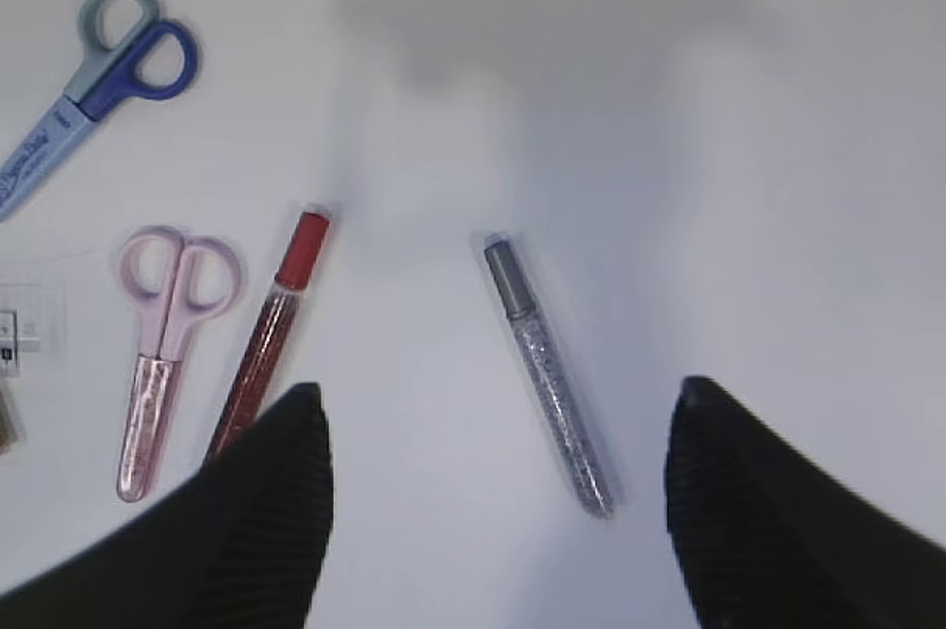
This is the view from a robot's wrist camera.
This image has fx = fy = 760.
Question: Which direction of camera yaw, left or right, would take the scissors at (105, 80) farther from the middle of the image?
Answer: right

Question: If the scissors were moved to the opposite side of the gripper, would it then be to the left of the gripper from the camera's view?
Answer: no

